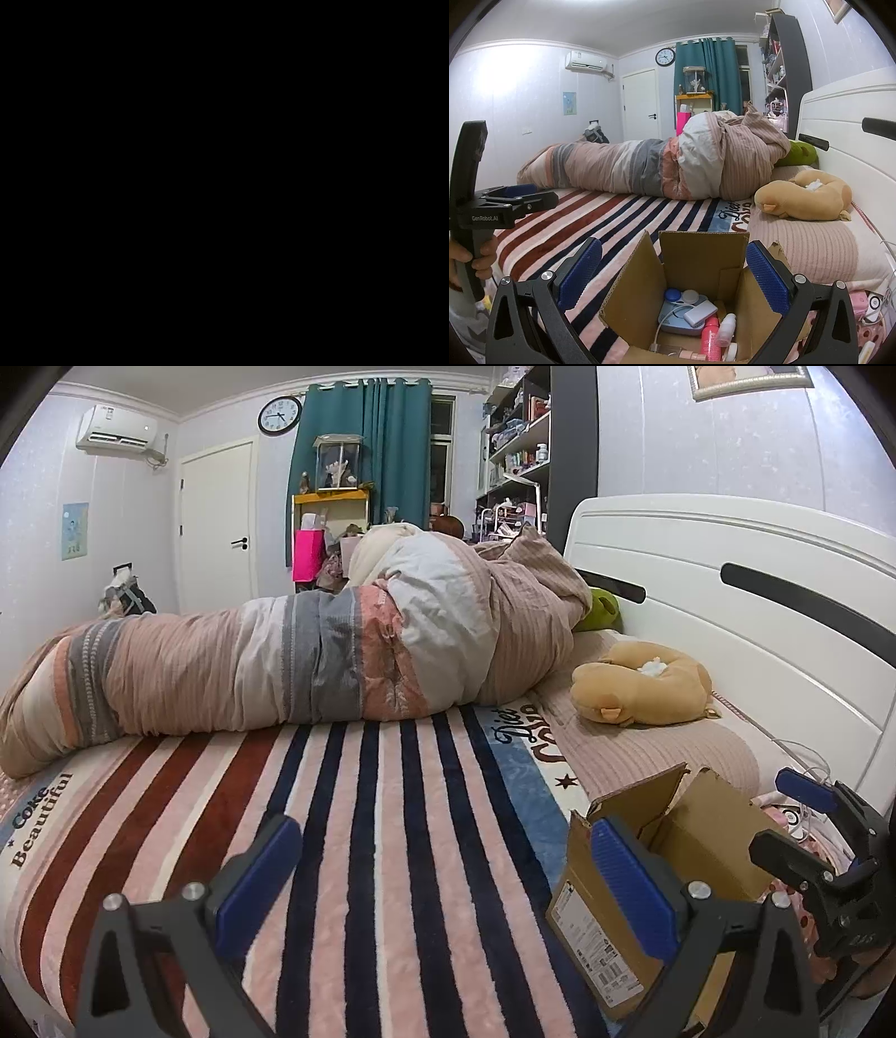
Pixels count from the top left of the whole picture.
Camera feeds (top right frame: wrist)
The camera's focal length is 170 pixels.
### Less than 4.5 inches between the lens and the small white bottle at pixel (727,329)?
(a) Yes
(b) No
(b) No

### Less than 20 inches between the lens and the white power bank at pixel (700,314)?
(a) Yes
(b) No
(a) Yes

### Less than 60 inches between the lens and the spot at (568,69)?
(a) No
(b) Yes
(a) No

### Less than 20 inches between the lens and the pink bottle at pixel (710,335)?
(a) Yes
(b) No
(a) Yes

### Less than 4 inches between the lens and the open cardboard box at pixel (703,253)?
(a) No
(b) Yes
(a) No

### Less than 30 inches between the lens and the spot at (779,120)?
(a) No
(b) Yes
(a) No

